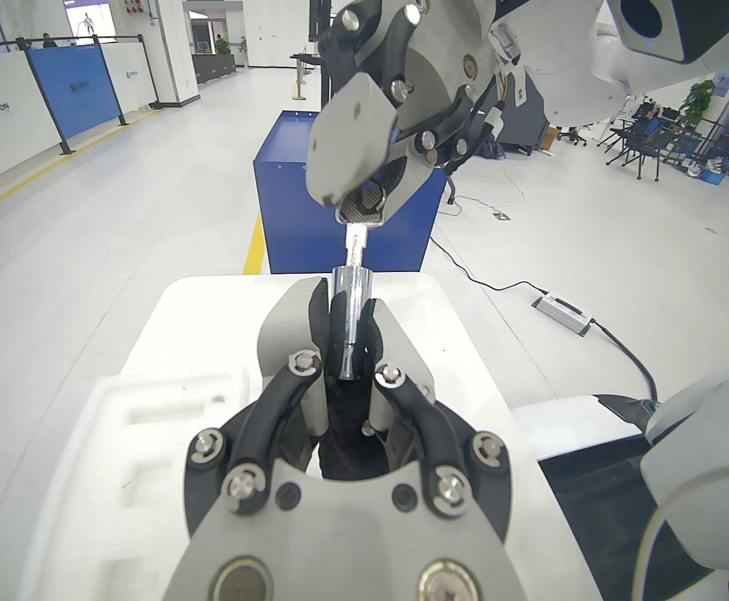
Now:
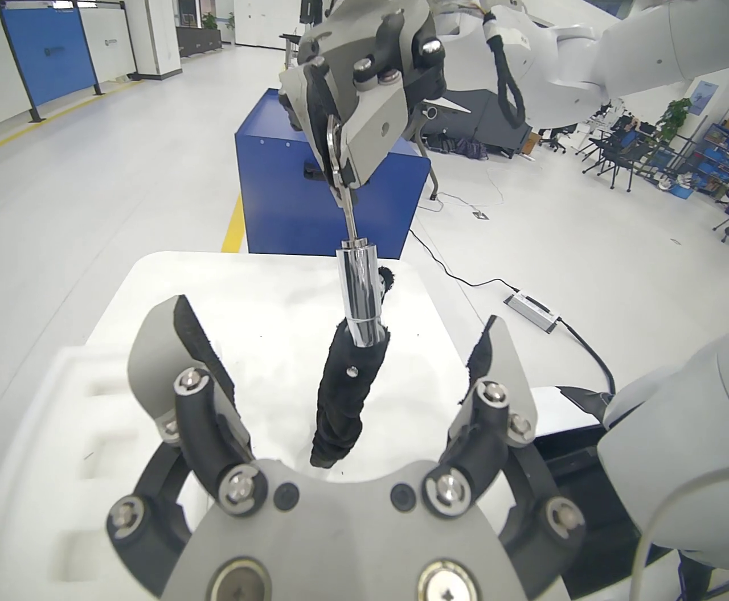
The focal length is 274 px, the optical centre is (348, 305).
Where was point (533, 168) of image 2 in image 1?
[554, 164]
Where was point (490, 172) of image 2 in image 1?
[509, 171]
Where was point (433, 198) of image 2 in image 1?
[450, 202]
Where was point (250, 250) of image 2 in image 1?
[272, 270]
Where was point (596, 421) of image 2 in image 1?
[637, 431]
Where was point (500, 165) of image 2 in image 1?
[519, 163]
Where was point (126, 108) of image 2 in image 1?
[149, 136]
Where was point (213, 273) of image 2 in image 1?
[238, 296]
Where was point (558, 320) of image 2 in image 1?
[591, 321]
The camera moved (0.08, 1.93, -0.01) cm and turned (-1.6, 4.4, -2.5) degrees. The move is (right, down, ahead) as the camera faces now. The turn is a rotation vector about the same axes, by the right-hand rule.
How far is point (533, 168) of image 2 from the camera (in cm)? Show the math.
In image 1: (554, 164)
Lens distortion: too large to triangulate
Estimated depth ~ 408.1 cm
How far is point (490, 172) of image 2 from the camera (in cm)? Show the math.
In image 1: (509, 171)
Lens distortion: small
Without the rotation = (509, 171) rotated by (1.6, -4.4, 2.5) degrees = (489, 174)
Shift in y = 174 - 172 = 2 px, too small to triangulate
Estimated depth ~ 355.4 cm
